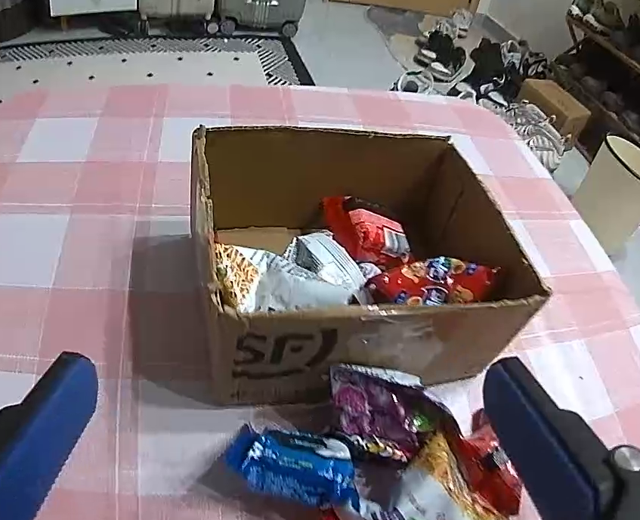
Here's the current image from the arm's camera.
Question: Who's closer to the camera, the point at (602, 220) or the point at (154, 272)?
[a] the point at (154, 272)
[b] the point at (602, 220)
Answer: a

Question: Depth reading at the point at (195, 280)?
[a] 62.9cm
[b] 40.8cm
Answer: b

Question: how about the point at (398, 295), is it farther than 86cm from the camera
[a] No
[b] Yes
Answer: a

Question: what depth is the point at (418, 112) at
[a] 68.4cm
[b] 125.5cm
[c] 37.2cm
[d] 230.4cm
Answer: a

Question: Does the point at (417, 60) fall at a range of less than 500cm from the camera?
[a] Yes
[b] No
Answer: a

